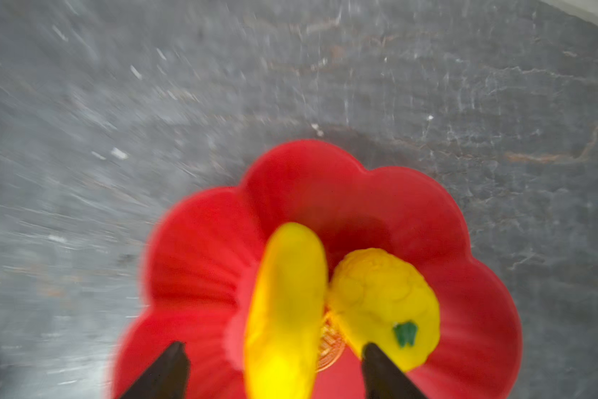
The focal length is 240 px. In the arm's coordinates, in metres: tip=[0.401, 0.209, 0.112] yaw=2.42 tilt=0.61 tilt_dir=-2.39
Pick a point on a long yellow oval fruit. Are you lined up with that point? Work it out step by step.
Long yellow oval fruit: pixel (285, 317)
Spot straight below the gripper: (270, 320)
Error right in the image ≈ 0.009 m
Error up in the image ≈ 0.002 m
Image right, in the arm's axes = (cos(yaw), sin(yaw)) = (cos(2.42), sin(2.42)) = (-0.751, 0.661)
Image up, in the arm's axes = (-sin(yaw), cos(yaw)) = (-0.661, -0.751)
Move = error right × image right + error up × image up = 0.009 × (-0.751, 0.661) + 0.002 × (-0.661, -0.751) = (-0.008, 0.004) m
Goal = tip + move = (0.401, 0.209) + (-0.008, 0.004) = (0.393, 0.213) m
Length of the move = √((-0.008)² + 0.004²) = 0.009 m
Lined up (within 0.02 m)? 0.009 < 0.02, so yes
